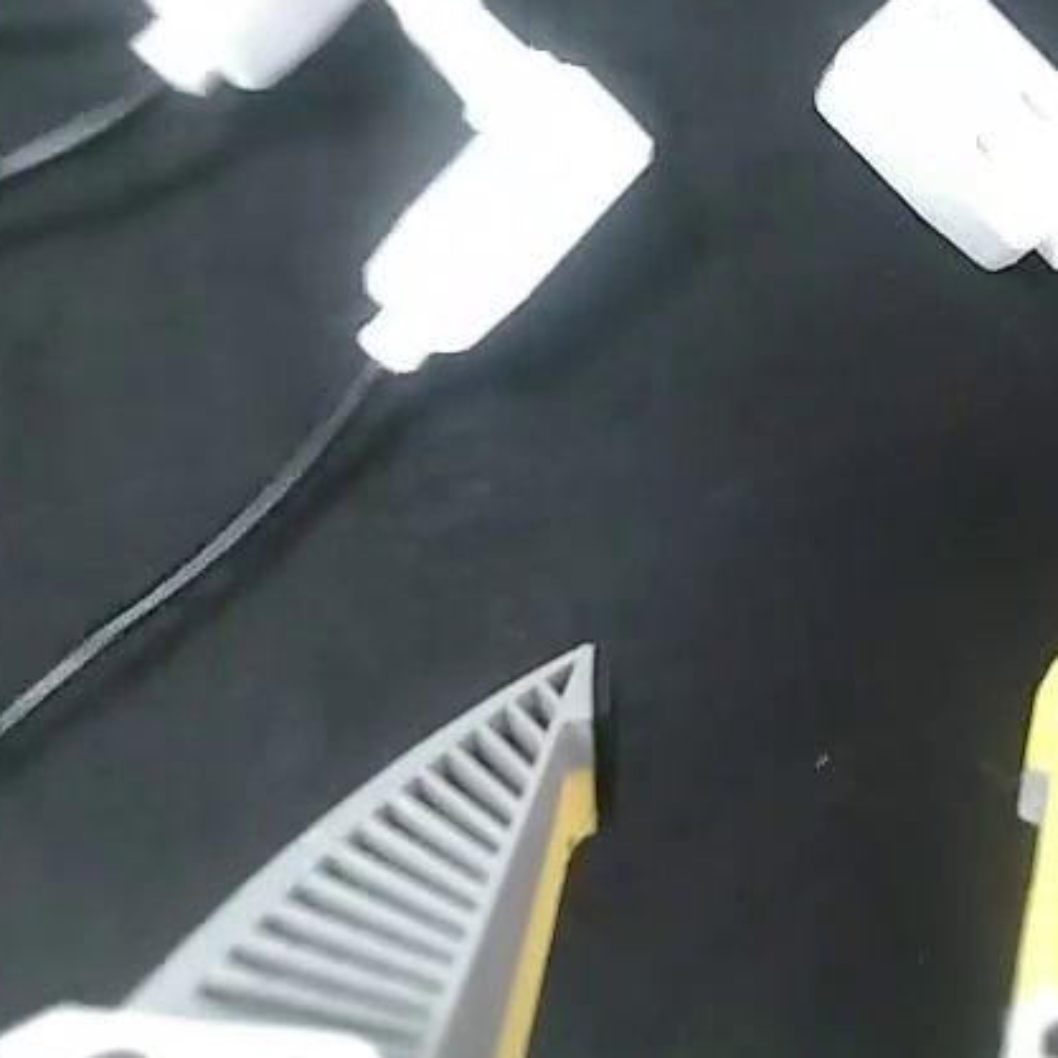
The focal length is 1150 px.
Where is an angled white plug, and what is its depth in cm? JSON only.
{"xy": [503, 194], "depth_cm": 18.7}
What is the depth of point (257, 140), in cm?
20.9
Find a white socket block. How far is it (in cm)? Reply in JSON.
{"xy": [970, 82], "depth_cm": 20.8}
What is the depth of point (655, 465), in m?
0.215
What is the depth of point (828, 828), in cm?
21.7
